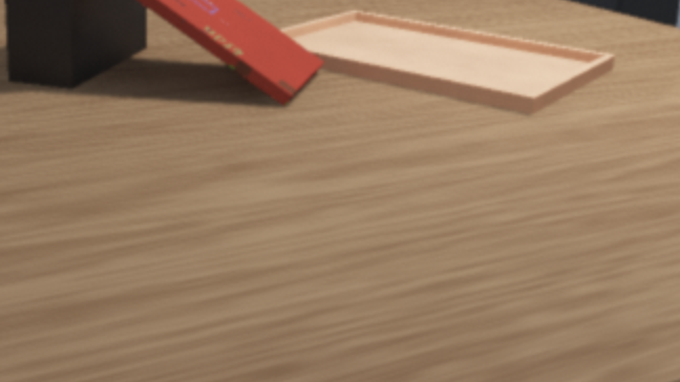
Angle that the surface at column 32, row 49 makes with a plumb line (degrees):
0
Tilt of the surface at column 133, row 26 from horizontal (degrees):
90
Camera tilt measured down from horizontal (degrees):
22
